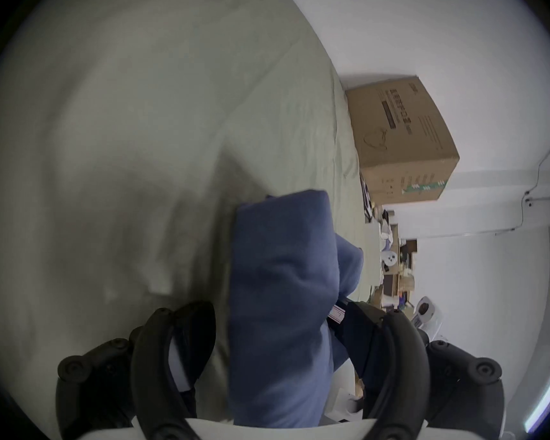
Given the spot at (142, 227) and the spot at (305, 114), return the one farther from the camera. Return JSON.
Answer: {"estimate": "spot at (305, 114)"}
Is the spot at (131, 277) or is the spot at (388, 262) the farther one from the camera? Return JSON.
Answer: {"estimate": "spot at (388, 262)"}
What's the range from the camera to the spot at (425, 220) in millimeters? Roughly is fine. Return JSON.
Answer: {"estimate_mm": 2114}
What's the spatial distance between the spot at (142, 227) and the spot at (131, 277) in millimeters? Roughly is fine. Return JSON.
Answer: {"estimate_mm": 24}
For this photo, is the spot at (279, 184) or the spot at (136, 298) closer to the camera? Return JSON.
Answer: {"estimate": "spot at (136, 298)"}
Please give distance of the spot at (388, 262) from the spot at (425, 220). (Unit: millimeters) Roughly is fine. Return JSON.
Answer: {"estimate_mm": 2240}
